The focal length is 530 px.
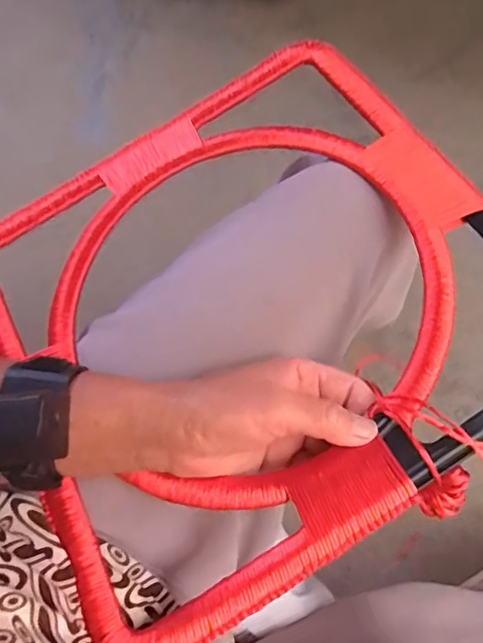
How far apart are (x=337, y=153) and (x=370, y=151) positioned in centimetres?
2.5

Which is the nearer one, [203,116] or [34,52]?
[203,116]

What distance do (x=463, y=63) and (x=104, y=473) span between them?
1.136 m

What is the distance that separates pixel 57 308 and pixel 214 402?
16.3cm

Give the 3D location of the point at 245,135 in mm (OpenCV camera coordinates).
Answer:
(4, -143, 407)

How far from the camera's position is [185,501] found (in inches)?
12.30

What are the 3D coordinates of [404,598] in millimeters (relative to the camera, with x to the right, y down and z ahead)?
(137, 231, 430)

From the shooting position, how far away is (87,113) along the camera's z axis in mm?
1311

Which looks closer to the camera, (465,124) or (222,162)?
(222,162)

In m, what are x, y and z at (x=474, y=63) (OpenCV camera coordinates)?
(0.494, -0.548, 1.077)

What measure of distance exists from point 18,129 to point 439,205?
1.262m

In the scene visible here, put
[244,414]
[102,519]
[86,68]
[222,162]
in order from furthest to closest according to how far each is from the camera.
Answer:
[86,68], [222,162], [102,519], [244,414]

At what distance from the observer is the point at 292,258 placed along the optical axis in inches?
14.58

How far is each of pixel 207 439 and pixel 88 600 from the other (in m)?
0.107

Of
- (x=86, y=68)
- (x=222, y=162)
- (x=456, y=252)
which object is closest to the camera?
(x=222, y=162)

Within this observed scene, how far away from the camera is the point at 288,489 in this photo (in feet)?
0.973

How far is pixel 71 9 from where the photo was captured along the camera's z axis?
1.302 m

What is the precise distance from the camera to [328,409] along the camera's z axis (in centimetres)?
28.8

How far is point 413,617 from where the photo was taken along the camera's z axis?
0.415 metres

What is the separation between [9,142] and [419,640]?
1373 millimetres

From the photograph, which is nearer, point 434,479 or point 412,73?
point 434,479

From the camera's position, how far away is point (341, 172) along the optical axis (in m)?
0.378

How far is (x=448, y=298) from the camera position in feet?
1.037
